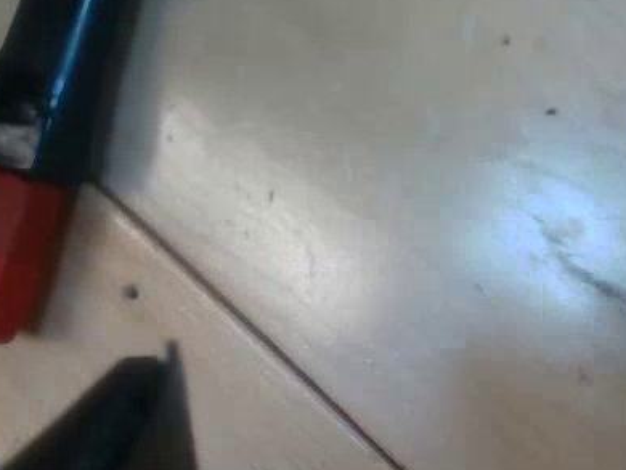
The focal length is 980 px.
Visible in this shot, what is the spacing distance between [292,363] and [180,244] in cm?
4.6

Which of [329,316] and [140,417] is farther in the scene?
[329,316]

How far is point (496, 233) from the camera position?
0.807ft

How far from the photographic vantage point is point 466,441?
248 mm

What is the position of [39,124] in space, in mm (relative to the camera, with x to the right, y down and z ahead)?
(-71, -29, 263)

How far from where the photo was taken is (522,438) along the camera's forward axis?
0.243 m

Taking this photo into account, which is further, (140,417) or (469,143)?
(469,143)

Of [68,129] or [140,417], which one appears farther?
[68,129]

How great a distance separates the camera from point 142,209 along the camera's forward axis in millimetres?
281

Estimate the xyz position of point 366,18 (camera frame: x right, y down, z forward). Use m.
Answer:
(0.014, -0.058, 0.260)

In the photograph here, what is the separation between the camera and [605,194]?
237mm

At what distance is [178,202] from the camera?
0.910ft

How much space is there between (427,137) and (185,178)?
70mm

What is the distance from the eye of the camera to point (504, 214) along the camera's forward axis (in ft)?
0.806

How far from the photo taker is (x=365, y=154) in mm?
259

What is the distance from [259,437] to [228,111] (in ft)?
0.292

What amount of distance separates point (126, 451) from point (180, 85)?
0.641 feet
